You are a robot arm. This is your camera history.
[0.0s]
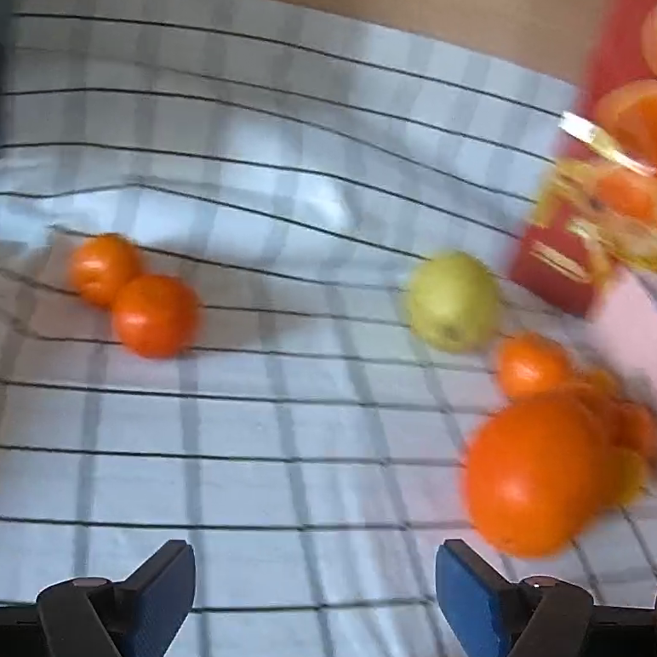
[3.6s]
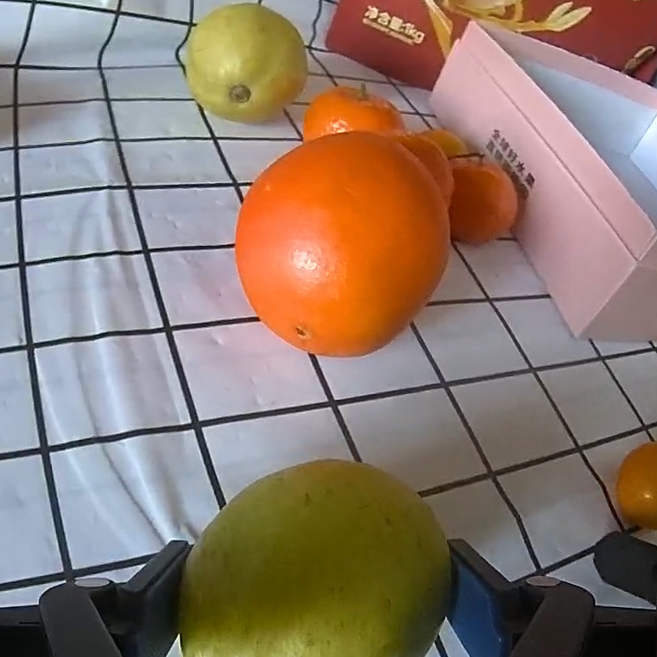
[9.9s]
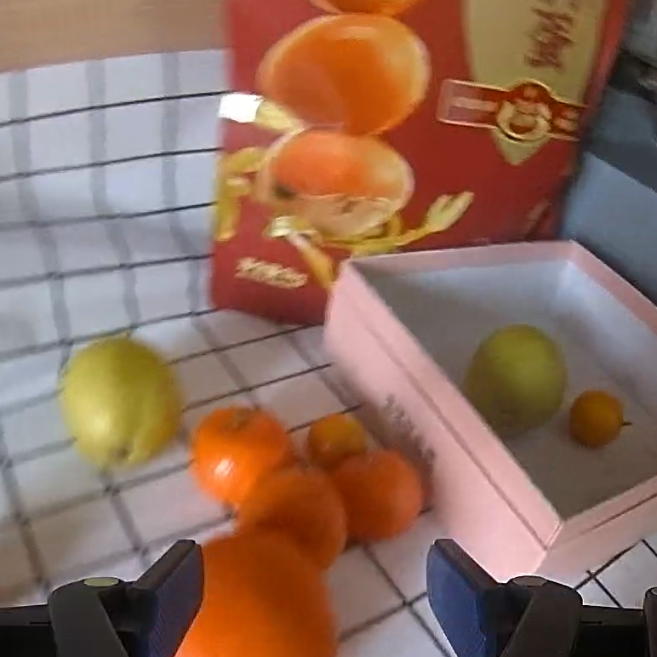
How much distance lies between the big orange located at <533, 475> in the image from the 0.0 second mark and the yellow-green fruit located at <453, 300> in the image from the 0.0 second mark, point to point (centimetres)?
13.7
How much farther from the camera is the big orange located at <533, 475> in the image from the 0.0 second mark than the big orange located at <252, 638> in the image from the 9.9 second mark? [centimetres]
6.5
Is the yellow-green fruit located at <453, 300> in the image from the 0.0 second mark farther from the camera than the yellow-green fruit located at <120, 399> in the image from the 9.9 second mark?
Yes.
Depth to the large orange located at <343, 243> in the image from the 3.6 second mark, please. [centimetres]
17.8
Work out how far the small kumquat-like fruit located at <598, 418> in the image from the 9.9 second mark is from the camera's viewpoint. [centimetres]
34.4
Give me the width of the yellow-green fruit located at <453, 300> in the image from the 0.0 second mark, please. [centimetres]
6.2
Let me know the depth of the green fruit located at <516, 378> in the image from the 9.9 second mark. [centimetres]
32.7
